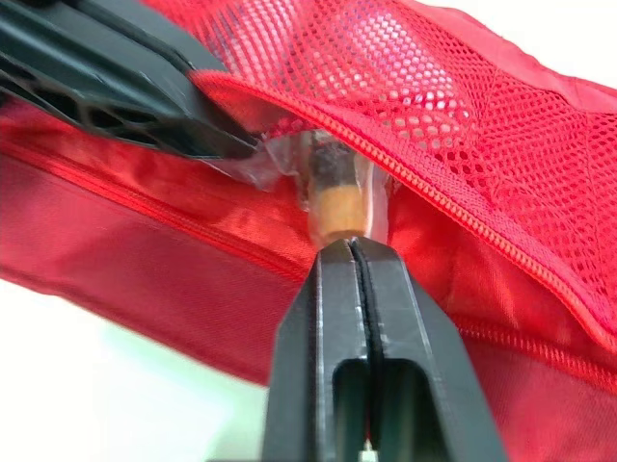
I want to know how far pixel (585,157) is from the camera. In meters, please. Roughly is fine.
I'd say 0.14 meters.
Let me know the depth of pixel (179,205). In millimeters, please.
I'd say 123 millimeters.
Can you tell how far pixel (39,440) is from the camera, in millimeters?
Around 95 millimeters.
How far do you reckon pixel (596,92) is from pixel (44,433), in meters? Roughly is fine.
They're about 0.23 meters apart.
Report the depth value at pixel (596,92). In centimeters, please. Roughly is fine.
Roughly 16 centimeters from the viewpoint.
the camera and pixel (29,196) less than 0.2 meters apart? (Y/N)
Y.
